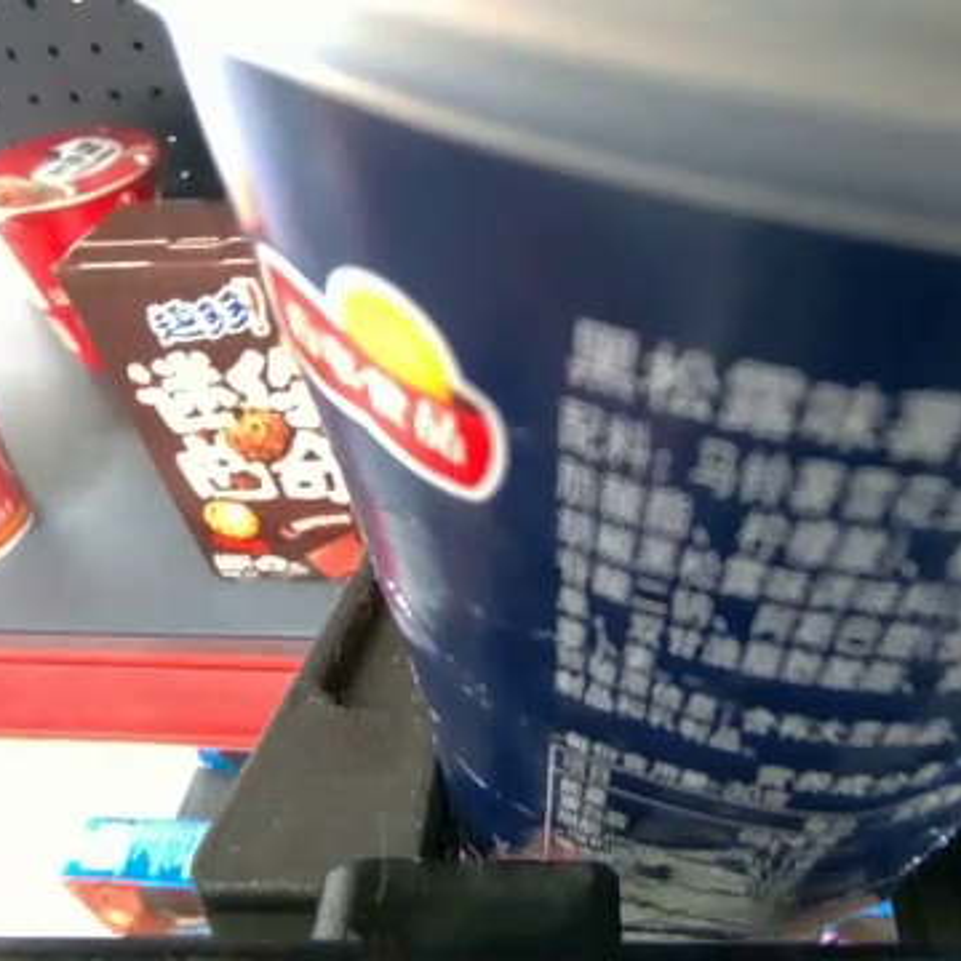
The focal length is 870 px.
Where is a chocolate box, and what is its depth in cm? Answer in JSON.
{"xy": [158, 276], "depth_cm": 26.2}
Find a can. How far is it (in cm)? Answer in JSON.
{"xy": [863, 324], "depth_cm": 3.5}
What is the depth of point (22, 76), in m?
0.481
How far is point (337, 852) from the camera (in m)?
0.073
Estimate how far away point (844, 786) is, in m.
0.061
